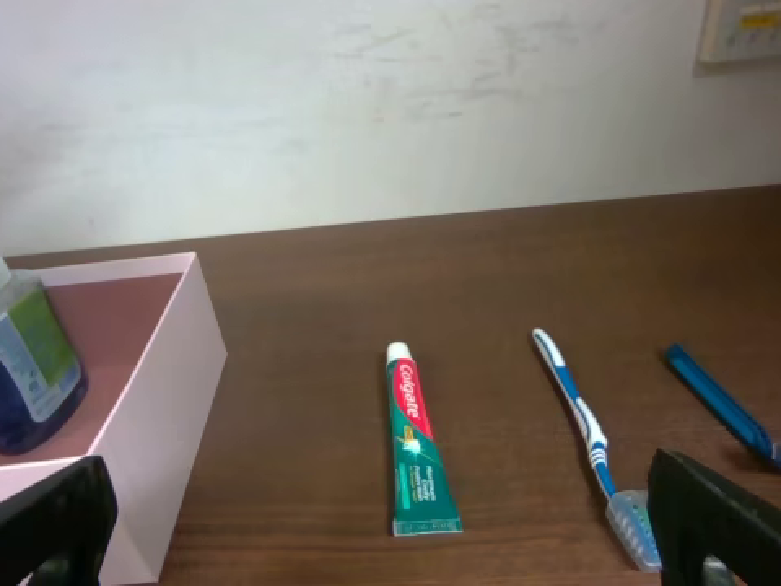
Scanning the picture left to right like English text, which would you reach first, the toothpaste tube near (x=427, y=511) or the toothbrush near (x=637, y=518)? The toothpaste tube.
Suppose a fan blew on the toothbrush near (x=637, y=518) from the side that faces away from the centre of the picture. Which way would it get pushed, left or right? Left.
